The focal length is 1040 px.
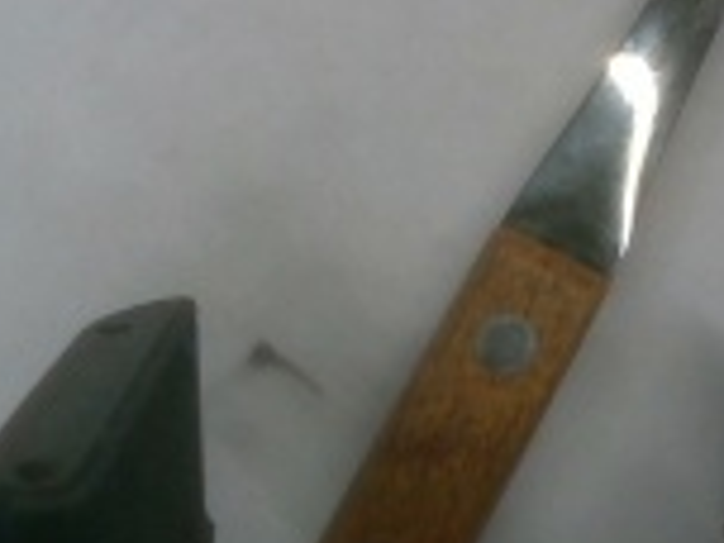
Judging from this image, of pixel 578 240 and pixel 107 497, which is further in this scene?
pixel 578 240

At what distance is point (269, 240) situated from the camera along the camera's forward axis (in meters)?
0.121

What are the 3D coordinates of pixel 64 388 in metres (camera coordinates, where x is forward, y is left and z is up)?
(0.081, 0.023, -0.009)

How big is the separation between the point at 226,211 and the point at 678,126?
53 mm

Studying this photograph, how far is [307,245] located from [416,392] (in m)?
0.025

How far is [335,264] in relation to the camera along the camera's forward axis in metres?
0.120

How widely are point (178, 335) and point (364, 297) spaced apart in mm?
33

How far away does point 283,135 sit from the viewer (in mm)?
122

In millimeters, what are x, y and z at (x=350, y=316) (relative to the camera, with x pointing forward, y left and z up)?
(119, 1, -5)

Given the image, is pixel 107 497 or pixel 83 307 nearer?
pixel 107 497

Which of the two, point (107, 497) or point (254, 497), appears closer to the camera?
point (107, 497)

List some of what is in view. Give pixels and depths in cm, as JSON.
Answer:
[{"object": "fork", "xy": [492, 373], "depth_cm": 10.4}]

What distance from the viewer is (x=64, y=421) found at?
3.00 inches

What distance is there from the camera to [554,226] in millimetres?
107

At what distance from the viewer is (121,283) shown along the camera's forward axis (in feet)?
0.403

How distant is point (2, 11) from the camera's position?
0.128 metres

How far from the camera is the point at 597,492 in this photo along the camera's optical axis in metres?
0.114
